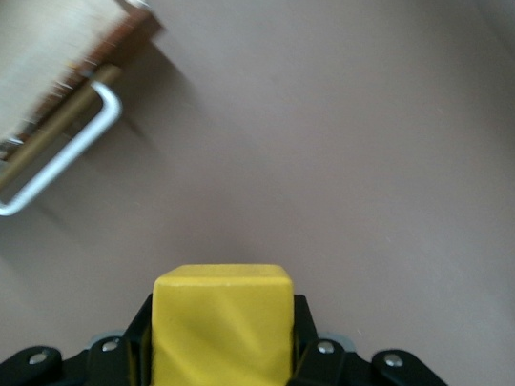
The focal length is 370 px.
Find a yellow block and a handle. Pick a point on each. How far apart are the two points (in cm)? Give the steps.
Yellow block: pixel (223, 317), depth ≈ 13.0 cm
Handle: pixel (109, 114), depth ≈ 34.9 cm
Difference across the image ≈ 16.8 cm
Depth difference = 34.9 − 13.0 = 21.9 cm
Straight-line distance = √(difference across the image² + depth difference²) = √(16.8² + 21.9²) = 27.6 cm
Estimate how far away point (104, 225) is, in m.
0.511
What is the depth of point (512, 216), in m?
0.519
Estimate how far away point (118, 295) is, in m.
0.524
